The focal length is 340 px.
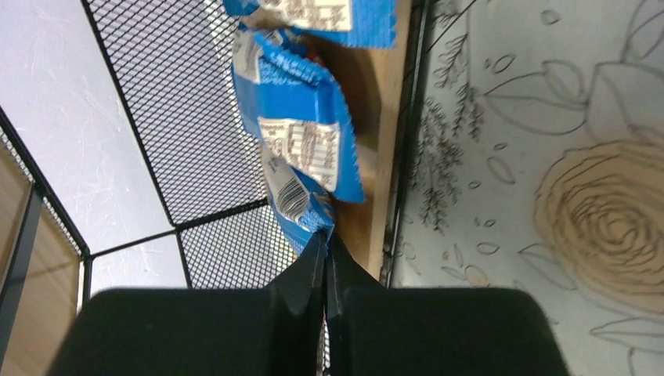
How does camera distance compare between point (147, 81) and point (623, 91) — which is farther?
point (147, 81)

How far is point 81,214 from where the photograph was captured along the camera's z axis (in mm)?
377

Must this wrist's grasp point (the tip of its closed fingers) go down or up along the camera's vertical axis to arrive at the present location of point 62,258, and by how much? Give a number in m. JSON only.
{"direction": "down", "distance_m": 0.025}

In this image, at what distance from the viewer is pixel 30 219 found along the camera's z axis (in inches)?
7.28

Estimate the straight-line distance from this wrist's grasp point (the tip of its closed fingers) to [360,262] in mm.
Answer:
22

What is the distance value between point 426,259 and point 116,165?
0.383m

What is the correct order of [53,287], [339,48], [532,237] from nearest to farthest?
[532,237] < [339,48] < [53,287]

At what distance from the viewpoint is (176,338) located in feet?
0.100

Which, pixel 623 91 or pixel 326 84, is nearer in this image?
pixel 623 91

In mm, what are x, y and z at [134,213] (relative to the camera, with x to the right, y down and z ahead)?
(-240, 26, 402)

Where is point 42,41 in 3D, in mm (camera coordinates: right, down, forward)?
(-296, -152, 339)

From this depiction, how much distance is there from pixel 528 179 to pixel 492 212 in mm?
17

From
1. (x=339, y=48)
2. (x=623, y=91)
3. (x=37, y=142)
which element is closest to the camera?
(x=623, y=91)

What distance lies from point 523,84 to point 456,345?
0.244 ft

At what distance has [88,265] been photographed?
244 mm

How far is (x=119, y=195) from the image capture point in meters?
0.391

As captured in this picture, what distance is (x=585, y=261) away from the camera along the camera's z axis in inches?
3.20

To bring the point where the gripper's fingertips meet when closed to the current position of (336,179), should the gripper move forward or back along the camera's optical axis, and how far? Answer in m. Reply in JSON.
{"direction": "back", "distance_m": 0.033}

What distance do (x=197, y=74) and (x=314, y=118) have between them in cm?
35.0

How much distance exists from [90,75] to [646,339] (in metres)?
0.467

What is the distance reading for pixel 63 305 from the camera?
7.74 inches

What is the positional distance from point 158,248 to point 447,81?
420 millimetres

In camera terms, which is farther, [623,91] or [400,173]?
[400,173]

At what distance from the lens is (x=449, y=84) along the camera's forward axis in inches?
4.01

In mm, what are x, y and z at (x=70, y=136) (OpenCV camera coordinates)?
(-285, -60, 361)

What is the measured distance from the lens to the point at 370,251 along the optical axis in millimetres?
148

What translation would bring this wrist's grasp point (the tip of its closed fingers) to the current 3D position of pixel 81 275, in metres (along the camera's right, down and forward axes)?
(-0.176, 0.040, 0.086)
